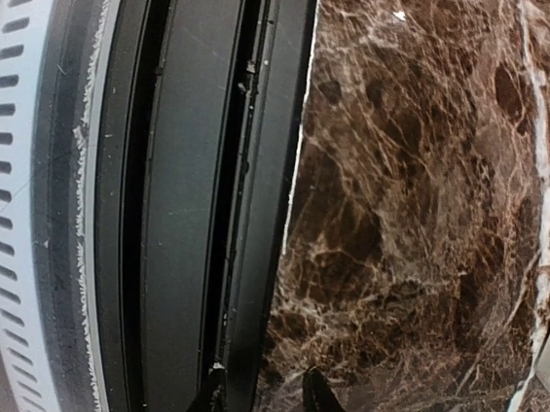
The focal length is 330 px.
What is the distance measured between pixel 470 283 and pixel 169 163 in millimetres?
92

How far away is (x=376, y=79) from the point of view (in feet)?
0.256

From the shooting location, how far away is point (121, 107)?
8.8 cm

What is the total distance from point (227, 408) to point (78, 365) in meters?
0.062

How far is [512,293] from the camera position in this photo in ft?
0.266

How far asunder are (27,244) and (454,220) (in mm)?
141

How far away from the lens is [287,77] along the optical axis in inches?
3.18

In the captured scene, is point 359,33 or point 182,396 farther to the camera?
point 182,396

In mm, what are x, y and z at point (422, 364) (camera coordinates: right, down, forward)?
(46, 49, 88)

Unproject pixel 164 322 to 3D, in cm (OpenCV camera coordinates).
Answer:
(-3.5, 3.7, 9.7)

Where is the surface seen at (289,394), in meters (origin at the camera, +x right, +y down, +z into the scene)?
(0.005, 0.061, 0.096)

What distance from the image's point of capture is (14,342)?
111 millimetres

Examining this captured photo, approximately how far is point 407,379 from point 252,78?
3.95 inches

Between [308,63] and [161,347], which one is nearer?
[308,63]

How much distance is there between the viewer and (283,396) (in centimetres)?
9.7

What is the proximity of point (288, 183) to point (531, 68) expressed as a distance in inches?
3.11

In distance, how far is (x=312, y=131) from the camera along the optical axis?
82 millimetres

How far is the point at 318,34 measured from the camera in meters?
0.078

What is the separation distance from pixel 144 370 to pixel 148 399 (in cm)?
1.5

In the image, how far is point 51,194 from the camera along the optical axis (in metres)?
0.094

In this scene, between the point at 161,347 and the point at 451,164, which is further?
the point at 161,347
